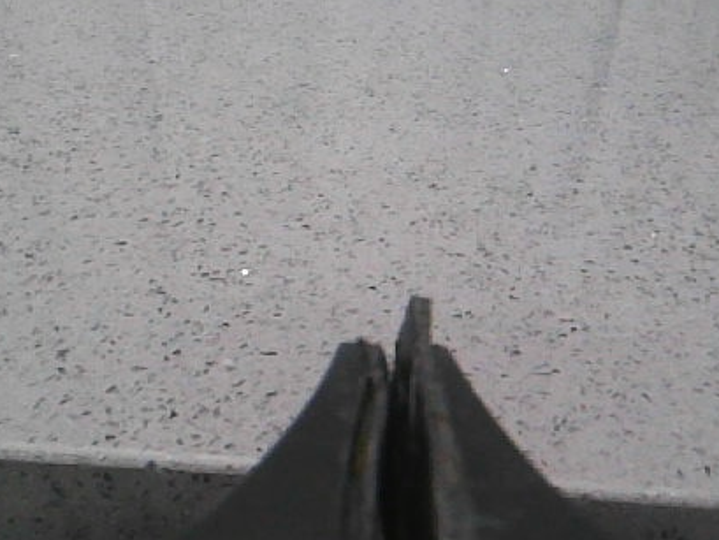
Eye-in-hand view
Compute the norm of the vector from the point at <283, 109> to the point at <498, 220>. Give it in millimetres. The point at <498, 220> lies at a distance from the point at <283, 109> of about 109mm.
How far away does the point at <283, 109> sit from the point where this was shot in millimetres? As far as I can tell, the point at <283, 109> is 340mm from the camera.
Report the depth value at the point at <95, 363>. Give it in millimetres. The camera sees the point at <95, 363> at a depth of 214mm.
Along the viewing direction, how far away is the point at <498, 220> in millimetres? The point at <498, 220> sits 277mm from the camera.
